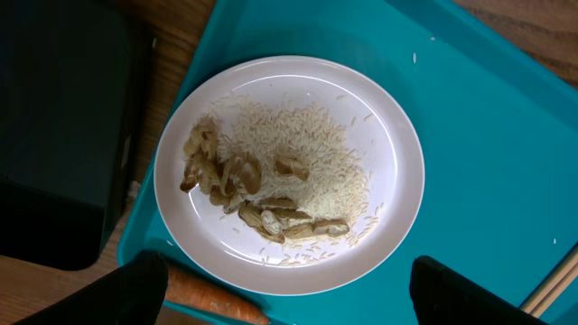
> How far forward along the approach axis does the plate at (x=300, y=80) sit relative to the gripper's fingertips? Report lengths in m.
Approximately 0.122 meters
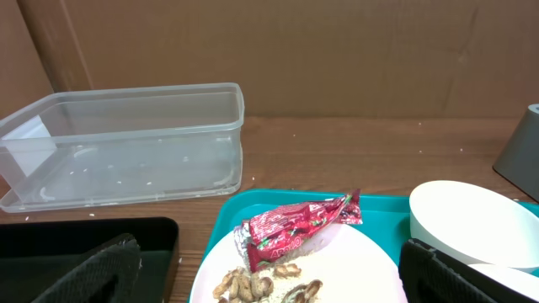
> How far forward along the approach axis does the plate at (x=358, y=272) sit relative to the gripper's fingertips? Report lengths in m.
Approximately 0.116 meters
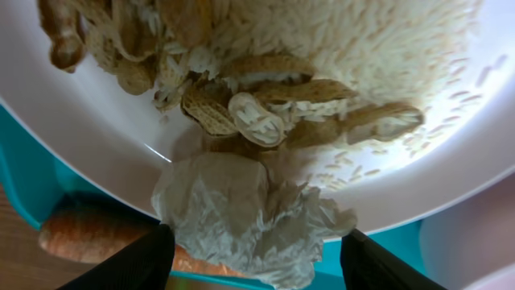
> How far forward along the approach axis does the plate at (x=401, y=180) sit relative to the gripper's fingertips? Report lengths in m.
Approximately 0.027 meters
